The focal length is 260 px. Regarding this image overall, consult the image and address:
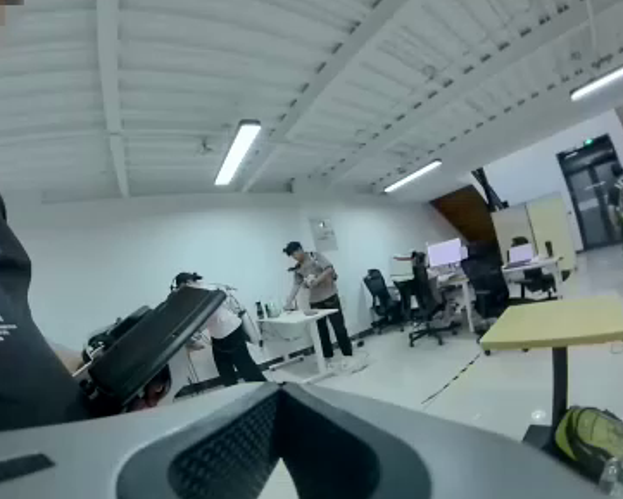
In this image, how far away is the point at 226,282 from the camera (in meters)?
3.441

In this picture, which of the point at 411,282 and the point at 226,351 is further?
the point at 411,282

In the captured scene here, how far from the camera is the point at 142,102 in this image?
6.021ft

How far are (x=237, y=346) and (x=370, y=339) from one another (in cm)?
230.7

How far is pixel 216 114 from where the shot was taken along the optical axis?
7.662ft

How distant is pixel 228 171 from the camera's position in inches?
107.18

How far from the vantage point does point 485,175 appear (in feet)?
22.228

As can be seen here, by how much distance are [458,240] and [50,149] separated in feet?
17.699

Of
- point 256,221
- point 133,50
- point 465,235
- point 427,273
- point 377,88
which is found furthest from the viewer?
point 465,235

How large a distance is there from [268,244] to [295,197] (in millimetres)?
1014

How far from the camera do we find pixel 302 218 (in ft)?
14.168

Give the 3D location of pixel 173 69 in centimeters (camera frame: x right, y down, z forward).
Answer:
(-103.1, -142.9, 164.6)

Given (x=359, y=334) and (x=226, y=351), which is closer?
(x=226, y=351)

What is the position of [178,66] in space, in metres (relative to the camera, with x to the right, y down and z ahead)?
(-0.980, -1.441, 1.634)

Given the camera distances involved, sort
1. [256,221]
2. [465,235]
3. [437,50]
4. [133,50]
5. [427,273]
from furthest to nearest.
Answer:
[465,235], [256,221], [427,273], [437,50], [133,50]

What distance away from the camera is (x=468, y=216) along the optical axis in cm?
675.5

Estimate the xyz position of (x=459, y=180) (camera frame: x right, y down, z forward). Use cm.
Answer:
(330.6, -153.6, 543.9)

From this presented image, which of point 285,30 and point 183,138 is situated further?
point 183,138

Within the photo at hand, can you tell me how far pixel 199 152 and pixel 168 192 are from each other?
55.22 inches

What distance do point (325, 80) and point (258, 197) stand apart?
227.7cm

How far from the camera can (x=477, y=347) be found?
260.9 cm

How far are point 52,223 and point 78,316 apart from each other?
128.1cm

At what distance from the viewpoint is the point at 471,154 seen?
14.104ft
